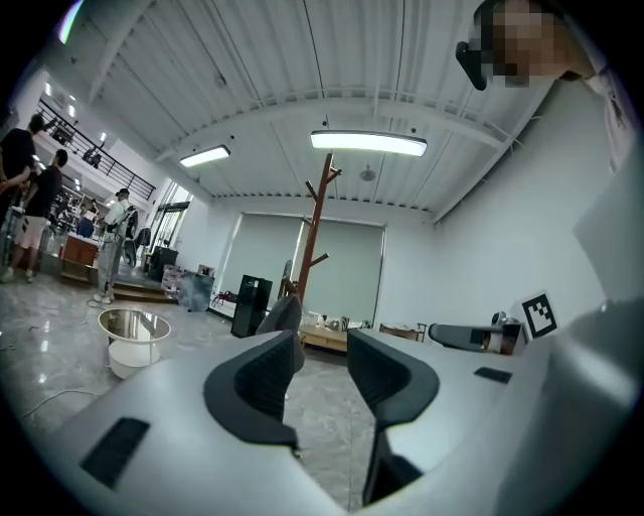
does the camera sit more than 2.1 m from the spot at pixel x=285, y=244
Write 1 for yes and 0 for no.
1

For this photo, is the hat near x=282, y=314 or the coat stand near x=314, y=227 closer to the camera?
The hat.

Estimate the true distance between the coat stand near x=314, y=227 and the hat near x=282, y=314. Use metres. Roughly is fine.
0.4 m.

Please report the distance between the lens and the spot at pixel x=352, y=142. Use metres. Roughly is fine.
1.3 m.

